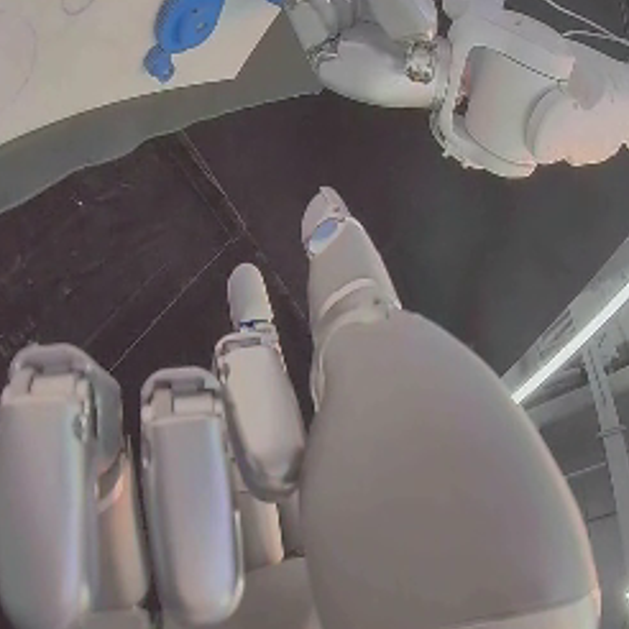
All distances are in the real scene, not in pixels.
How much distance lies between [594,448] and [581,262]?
1771mm

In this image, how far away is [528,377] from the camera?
215.5cm

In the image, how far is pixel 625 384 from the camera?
2.149 meters

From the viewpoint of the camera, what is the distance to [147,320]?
2.569ft

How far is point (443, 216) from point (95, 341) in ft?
3.380

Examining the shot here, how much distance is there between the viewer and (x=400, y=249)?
1097mm

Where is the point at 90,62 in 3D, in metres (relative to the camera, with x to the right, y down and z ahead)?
(-0.161, -0.146, 0.196)

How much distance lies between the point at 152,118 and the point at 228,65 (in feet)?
0.349

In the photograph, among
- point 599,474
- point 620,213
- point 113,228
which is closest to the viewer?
point 113,228

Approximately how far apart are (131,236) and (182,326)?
216 millimetres

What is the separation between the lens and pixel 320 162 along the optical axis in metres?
0.970

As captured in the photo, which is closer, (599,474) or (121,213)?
(121,213)

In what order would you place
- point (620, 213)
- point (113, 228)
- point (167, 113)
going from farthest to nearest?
point (620, 213), point (113, 228), point (167, 113)

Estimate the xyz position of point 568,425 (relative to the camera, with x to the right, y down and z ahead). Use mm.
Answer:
(2080, 704, 2276)

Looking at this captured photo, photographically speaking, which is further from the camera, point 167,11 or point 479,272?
point 479,272

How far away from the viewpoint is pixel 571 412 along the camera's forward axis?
90.38 inches

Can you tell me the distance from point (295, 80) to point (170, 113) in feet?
1.056

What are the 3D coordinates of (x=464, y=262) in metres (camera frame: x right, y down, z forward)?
(0.516, -0.152, 1.122)

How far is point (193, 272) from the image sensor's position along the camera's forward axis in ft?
2.866

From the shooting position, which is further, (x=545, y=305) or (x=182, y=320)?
(x=545, y=305)

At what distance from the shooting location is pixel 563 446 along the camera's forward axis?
2.249 m

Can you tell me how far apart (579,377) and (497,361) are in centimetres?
180.9

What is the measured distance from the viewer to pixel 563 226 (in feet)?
3.546
